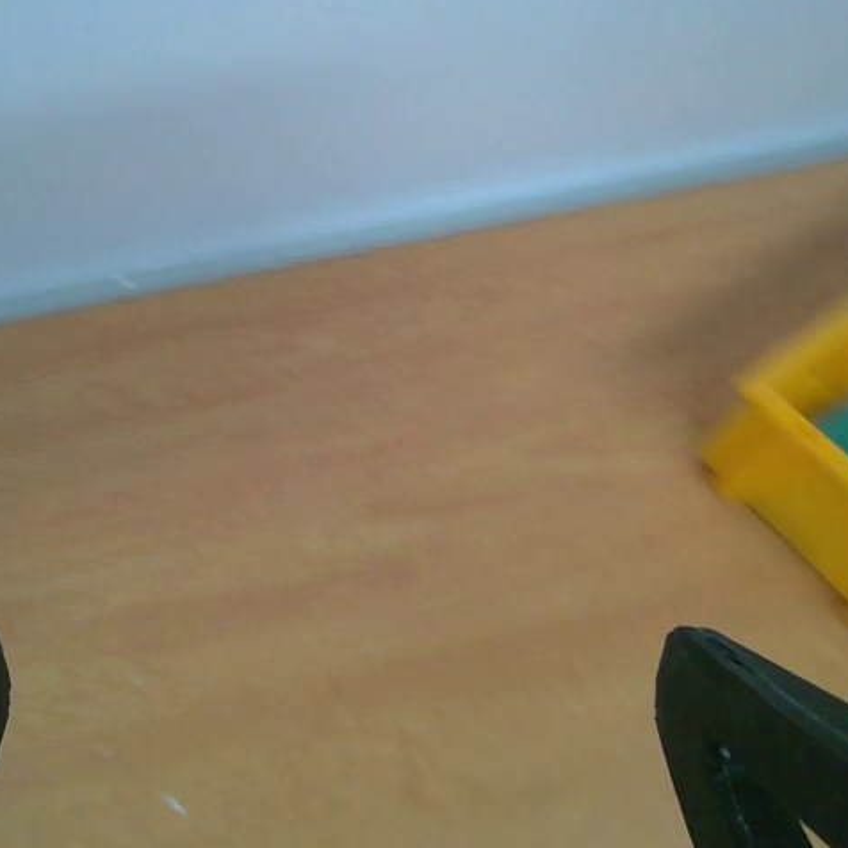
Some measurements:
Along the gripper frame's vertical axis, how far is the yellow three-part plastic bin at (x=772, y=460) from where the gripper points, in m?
Down by 0.098 metres.
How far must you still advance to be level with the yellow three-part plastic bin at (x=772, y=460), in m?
0.232 metres.
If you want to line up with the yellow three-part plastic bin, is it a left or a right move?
Right.
